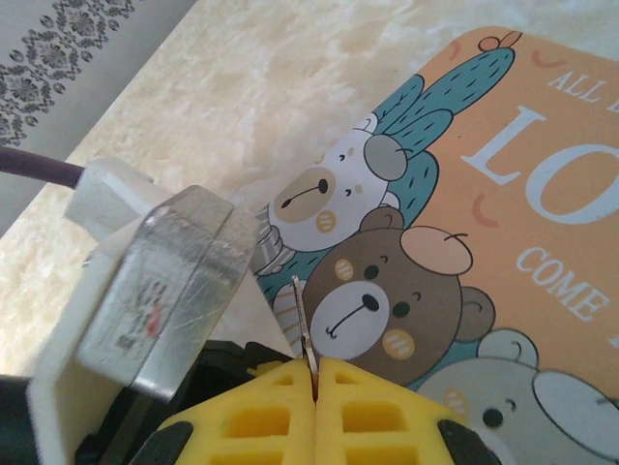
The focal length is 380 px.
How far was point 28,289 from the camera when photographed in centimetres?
38.7

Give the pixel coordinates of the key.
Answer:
[301,308]

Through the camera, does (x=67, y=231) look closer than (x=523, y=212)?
No

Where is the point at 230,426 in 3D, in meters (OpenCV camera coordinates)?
(-0.014, 0.034, 0.067)

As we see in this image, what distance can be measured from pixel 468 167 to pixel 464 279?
0.117 feet

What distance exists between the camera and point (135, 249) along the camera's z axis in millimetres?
77

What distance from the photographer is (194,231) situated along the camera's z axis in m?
0.081

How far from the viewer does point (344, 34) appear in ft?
1.029

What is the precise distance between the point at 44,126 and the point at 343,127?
49.2 centimetres

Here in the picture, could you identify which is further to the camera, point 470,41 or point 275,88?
point 275,88

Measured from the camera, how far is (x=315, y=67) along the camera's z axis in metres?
0.312

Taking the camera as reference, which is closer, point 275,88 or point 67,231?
point 275,88

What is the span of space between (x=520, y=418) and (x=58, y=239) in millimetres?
453

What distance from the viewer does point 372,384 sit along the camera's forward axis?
0.077 metres

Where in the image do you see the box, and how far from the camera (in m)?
(502, 222), 0.107 m

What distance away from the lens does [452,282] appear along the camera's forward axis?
0.108 meters

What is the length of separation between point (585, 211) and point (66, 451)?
143 millimetres

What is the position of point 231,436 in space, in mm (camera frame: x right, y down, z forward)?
(-14, 35, 66)

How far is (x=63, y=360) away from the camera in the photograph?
0.080m
